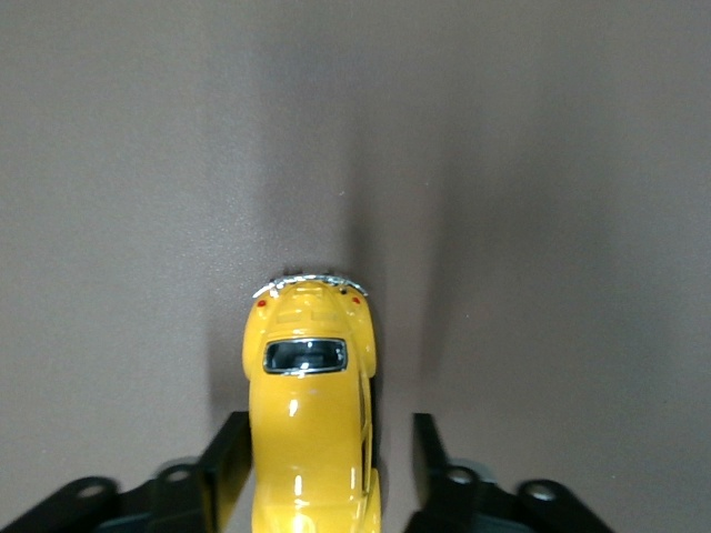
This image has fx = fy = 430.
Query: is point column 424, row 274 behind the tiny yellow beetle-shaped toy car @ column 310, row 412 depth-wise
Answer yes or no.
Result: Yes
Query: Does point column 469, row 486 appear closer to the camera than point column 127, row 406 in this picture? Answer yes or no.
Result: Yes
Query: How much is the distance from the tiny yellow beetle-shaped toy car @ column 310, row 412 to point column 127, row 406? Tell me briefly.
Result: Estimated: 7.6 centimeters.
Query: How far from the camera would you say point column 632, row 142 is? Answer in a sentence.
Result: The depth is 15.5 centimeters.
Query: how far between point column 424, row 274 and point column 469, row 486
Tell me briefly.
Result: Straight line: 7.2 centimeters.
Query: Checking: how far is point column 632, row 142 from point column 608, row 456? Tell me briefly.
Result: About 12.1 centimeters, straight-line.
Query: Give me the depth of point column 608, row 456. Tell me briefly.
Result: About 16.8 centimeters.
